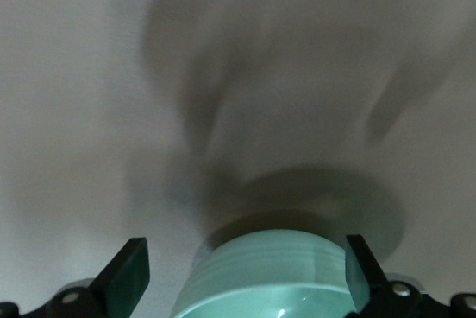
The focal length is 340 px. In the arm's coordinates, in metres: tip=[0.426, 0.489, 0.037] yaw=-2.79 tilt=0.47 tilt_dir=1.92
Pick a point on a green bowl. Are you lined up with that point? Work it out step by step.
Green bowl: pixel (265, 276)
Going straight down, the gripper lands at: (251, 179)
Error right in the image: about 0.008 m
Error up in the image: about -0.009 m
Image right, in the arm's axes = (cos(yaw), sin(yaw)) = (cos(-2.79), sin(-2.79)) = (-0.939, -0.344)
Image up, in the arm's axes = (-sin(yaw), cos(yaw)) = (0.344, -0.939)
Move = error right * image right + error up * image up = 0.008 * (-0.939, -0.344) + (-0.009) * (0.344, -0.939) = (-0.011, 0.006) m
Target = tip + move = (0.426, 0.489) + (-0.011, 0.006) = (0.415, 0.495) m
Length of the move = sqrt((-0.011)^2 + 0.006^2) = 0.013 m
Lined up (within 0.02 m)? 0.013 < 0.02, so yes
